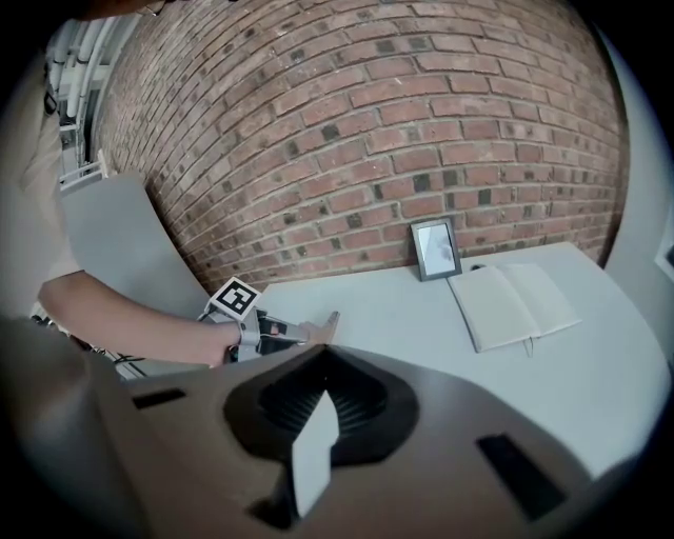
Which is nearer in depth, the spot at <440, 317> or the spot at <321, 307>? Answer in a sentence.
Of the two, the spot at <440, 317> and the spot at <321, 307>, the one nearest the camera is the spot at <440, 317>.
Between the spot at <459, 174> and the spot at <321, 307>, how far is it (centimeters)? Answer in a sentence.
The distance of the spot at <321, 307> from the spot at <459, 174> is about 51.1cm.
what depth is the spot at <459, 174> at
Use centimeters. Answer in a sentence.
The depth of the spot at <459, 174> is 29.4cm.
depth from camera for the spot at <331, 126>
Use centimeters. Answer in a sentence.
Relative to the camera, the spot at <331, 126> sits at a depth of 30.0cm.
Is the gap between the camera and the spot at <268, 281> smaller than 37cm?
no
